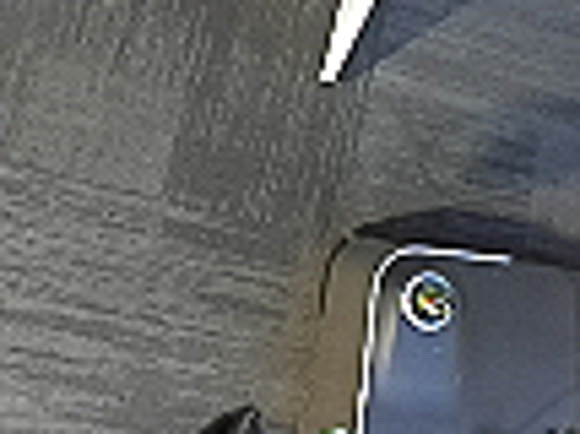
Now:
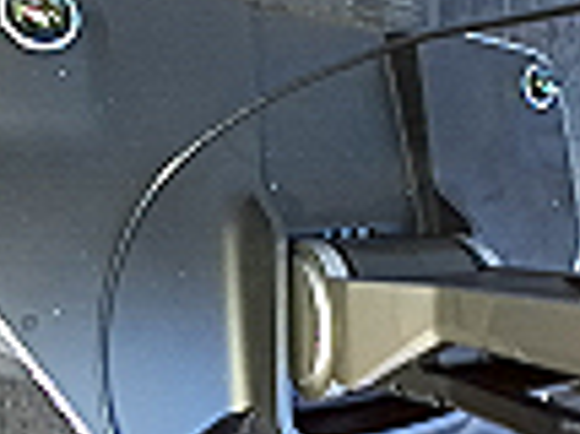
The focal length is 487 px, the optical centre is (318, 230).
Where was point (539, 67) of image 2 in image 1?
out of view
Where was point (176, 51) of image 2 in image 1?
[516, 328]
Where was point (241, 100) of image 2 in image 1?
[564, 374]
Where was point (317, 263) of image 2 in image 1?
out of view
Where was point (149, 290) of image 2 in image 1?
out of view
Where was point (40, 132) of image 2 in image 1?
[418, 397]
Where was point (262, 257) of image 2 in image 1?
out of view
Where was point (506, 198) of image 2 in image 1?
out of view
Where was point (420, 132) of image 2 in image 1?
out of view
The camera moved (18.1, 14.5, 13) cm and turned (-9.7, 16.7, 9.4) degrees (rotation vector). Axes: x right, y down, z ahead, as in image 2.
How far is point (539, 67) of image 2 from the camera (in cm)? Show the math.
Match in image 1: out of view, so can't triangulate
Depth by eye ≈ 60.7 cm
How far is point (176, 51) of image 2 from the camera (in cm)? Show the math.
Match in image 1: (516, 328)
Lens distortion: small
Corrected for the turn = (516, 328) rotated by (9.7, -16.7, -9.4) degrees = (368, 221)
Shift in x = 368 - 176 = 192 px
Pixels from centre = 368 - 318 = 50 px
Depth = (focal length · move right - pixels from centre · move ahead) / shift = (487 · 18.1 - 50 · 13) / 192 = (8814.7 - 650) / 192 = 8164.7 / 192 = 42.5 cm
